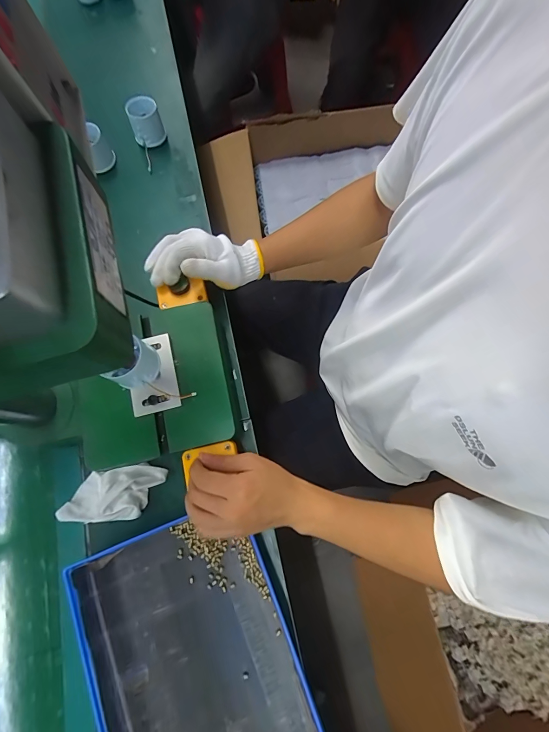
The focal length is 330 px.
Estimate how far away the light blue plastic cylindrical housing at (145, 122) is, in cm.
59.4
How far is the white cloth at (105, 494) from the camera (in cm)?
45.6
